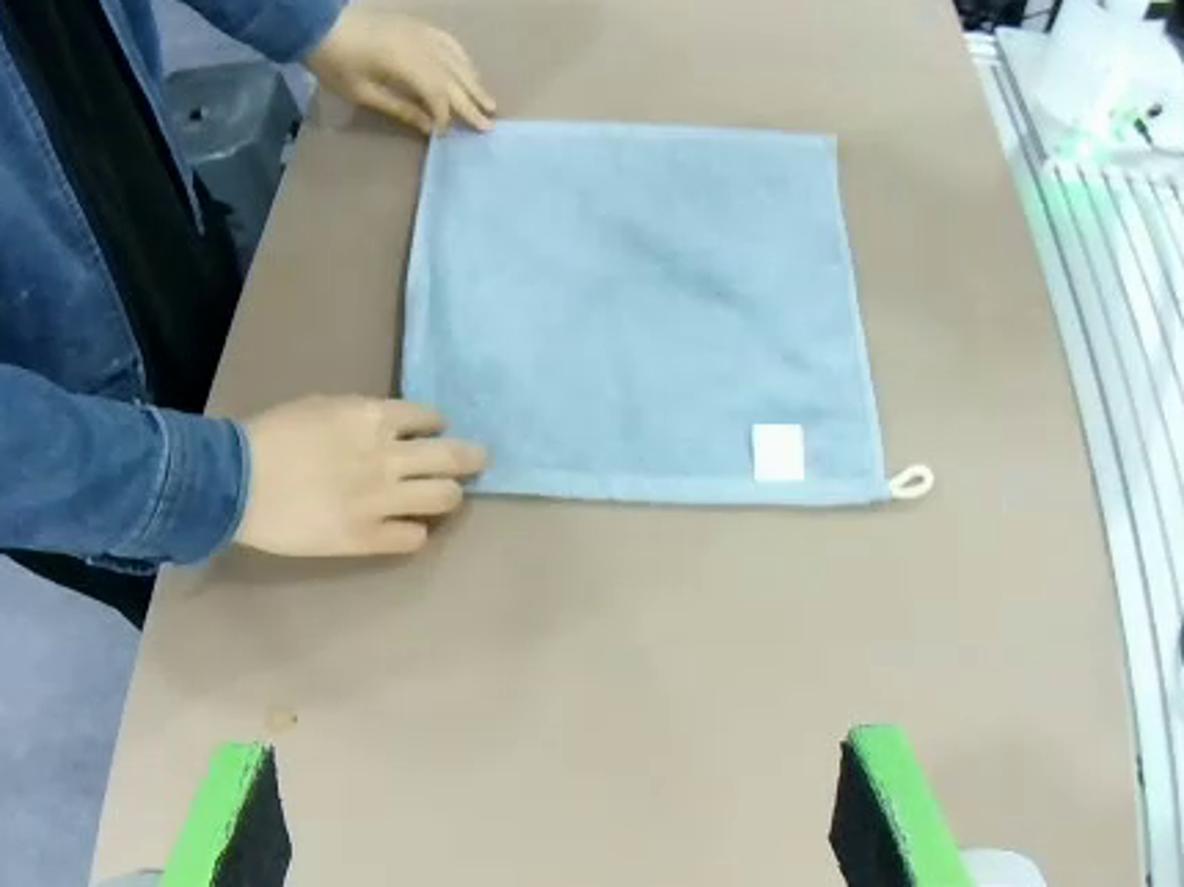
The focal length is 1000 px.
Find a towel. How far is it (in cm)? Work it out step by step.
Pixel: (631, 318)
Edge pixels: (409, 308), (858, 317)
Apparent size = √((858 − 409)² + (317 − 308)²) = 449 px
Actual size ≈ 31.3 cm
Distance = focal length × actual size / apparent size = 1000 × 31.3 / 449 = 69.7 cm
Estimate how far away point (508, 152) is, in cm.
76.5
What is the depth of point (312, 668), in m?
0.564
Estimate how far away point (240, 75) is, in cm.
159.0
